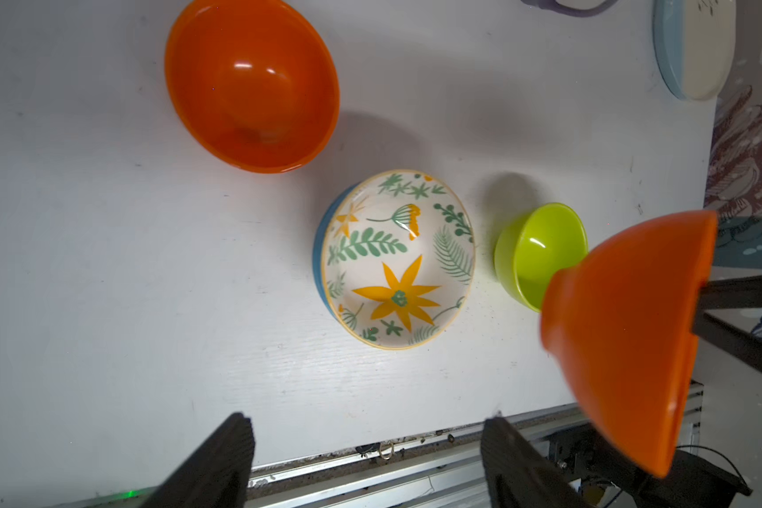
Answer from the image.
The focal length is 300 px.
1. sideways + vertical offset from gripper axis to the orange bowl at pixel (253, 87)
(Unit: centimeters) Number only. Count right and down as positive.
-9.5, -9.6
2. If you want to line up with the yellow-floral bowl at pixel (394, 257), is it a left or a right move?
right
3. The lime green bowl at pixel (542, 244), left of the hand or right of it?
right
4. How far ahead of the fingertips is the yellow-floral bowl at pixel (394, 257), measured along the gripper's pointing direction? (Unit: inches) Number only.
6.7
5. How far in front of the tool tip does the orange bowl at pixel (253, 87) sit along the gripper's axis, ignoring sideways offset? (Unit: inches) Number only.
8.3
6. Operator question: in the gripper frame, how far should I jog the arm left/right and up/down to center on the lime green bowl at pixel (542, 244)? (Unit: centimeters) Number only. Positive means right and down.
20.1, 5.5
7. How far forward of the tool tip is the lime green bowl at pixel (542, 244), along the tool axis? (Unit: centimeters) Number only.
25.8
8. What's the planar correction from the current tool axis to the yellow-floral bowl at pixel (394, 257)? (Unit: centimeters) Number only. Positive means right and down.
2.1, 2.7
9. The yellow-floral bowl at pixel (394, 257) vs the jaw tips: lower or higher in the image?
higher
